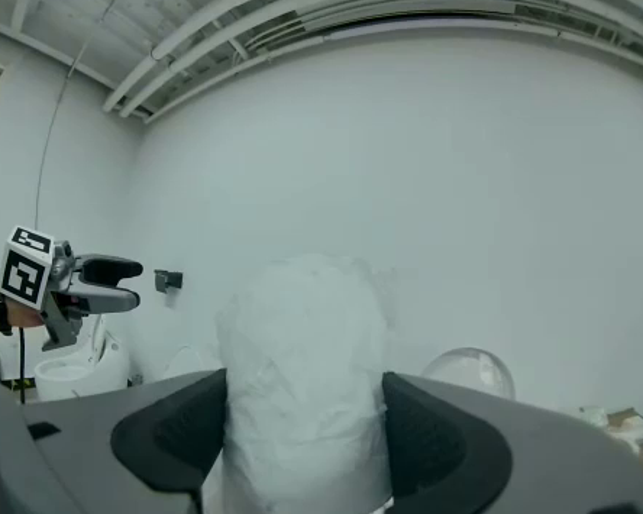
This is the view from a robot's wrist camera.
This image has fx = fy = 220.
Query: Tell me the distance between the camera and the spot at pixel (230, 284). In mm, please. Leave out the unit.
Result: 1039
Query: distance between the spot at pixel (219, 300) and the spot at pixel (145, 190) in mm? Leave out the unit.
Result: 1330
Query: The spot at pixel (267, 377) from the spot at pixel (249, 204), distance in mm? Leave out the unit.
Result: 1089
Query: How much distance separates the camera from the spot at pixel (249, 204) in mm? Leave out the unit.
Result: 1057
